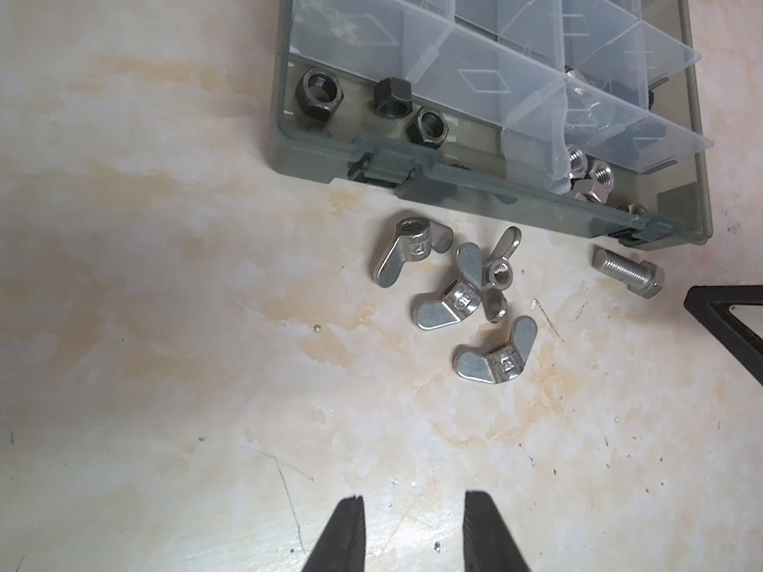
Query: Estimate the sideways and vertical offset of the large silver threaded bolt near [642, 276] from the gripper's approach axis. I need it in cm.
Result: 17.0 cm right; 3.9 cm down.
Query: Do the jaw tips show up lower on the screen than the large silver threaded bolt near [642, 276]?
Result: Yes.
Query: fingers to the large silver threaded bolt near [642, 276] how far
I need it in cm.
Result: Around 27.2 cm.
